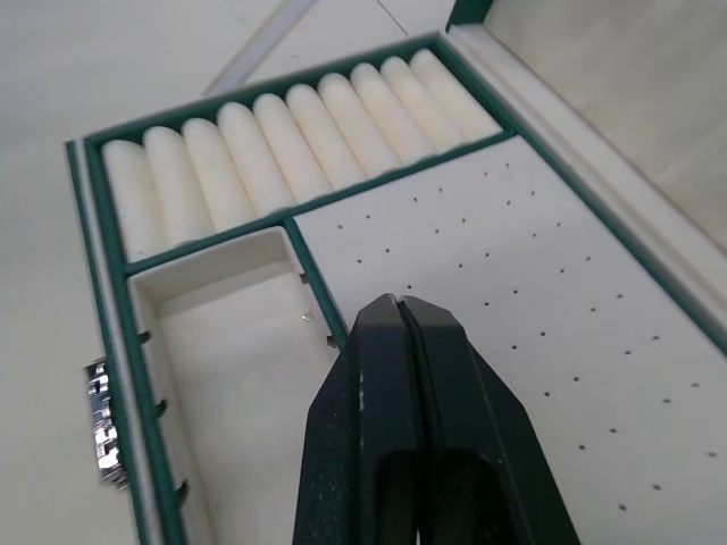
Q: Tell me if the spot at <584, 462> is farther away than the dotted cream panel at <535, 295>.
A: no
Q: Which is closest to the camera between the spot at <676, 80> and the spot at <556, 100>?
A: spot at <676, 80>
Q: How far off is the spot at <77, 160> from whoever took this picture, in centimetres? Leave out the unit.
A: 15.8
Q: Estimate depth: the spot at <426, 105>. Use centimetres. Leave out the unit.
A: 17.6
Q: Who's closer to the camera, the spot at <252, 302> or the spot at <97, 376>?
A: spot at <97, 376>
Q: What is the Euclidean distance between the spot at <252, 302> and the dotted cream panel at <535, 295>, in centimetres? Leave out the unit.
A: 8.8
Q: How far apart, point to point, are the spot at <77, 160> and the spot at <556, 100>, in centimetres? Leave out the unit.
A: 18.6
